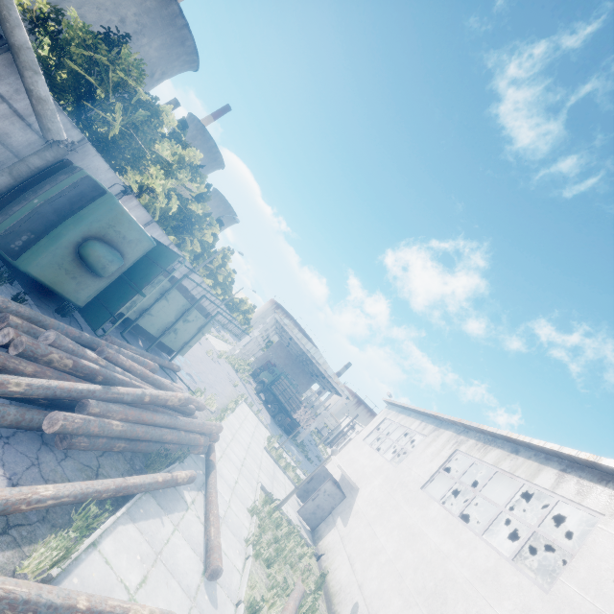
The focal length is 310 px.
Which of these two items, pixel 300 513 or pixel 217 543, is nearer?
pixel 217 543

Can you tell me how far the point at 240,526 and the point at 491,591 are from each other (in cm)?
644

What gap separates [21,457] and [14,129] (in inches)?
348

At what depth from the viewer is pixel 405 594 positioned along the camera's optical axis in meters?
8.41

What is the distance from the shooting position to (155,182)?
1504 cm

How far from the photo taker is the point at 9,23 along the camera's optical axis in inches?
260

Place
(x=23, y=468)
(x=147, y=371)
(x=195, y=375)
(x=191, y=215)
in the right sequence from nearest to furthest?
(x=23, y=468) < (x=147, y=371) < (x=195, y=375) < (x=191, y=215)

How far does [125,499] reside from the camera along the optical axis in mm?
5773

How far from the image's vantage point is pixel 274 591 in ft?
23.7

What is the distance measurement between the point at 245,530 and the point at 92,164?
1299cm

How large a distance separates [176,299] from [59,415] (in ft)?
28.3

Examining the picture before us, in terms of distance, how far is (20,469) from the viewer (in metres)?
4.42

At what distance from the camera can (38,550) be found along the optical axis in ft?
12.1

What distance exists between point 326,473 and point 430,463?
6.91m

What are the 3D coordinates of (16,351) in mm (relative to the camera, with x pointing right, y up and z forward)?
(-4708, -724, 4980)

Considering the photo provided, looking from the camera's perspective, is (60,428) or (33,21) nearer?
(60,428)

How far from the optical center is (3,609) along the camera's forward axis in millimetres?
2986

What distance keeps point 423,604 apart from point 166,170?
66.9 feet

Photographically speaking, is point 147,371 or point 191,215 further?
point 191,215

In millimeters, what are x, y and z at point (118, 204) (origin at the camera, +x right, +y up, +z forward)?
(-4980, 2699, 8109)

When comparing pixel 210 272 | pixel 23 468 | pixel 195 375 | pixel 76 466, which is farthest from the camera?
pixel 210 272

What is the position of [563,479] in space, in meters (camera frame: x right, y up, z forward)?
(6.60, -4.43, 7.89)

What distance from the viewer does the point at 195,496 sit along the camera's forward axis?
8.00m
